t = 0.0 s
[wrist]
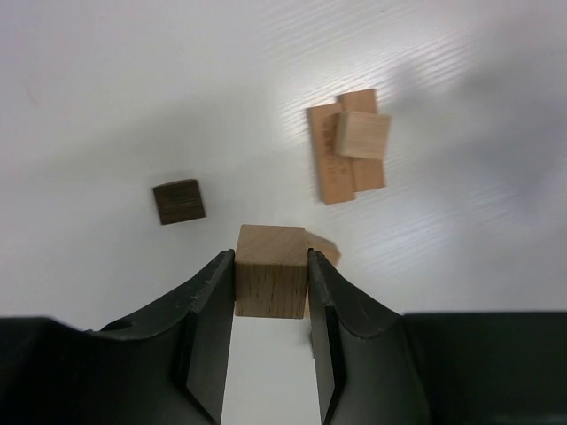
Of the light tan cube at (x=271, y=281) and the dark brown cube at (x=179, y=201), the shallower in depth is the light tan cube.
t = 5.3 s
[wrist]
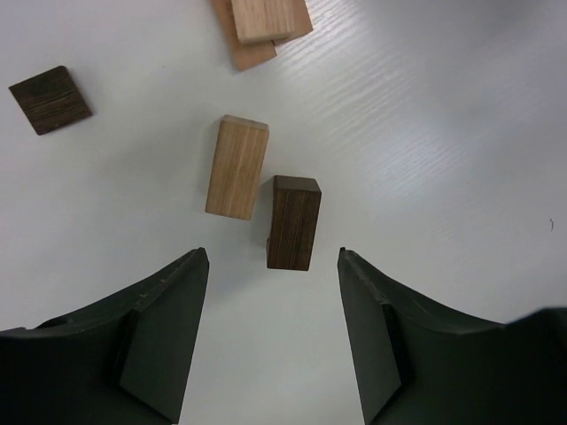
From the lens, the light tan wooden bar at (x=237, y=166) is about 212 millimetres away.
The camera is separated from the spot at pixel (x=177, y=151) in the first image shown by 266 millimetres.
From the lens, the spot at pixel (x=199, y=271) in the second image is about 135 millimetres away.
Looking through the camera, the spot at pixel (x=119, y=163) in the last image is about 234 millimetres away.
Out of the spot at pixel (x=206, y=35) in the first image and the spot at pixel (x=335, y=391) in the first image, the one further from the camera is the spot at pixel (x=206, y=35) in the first image.
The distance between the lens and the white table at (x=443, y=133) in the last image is 242 millimetres.
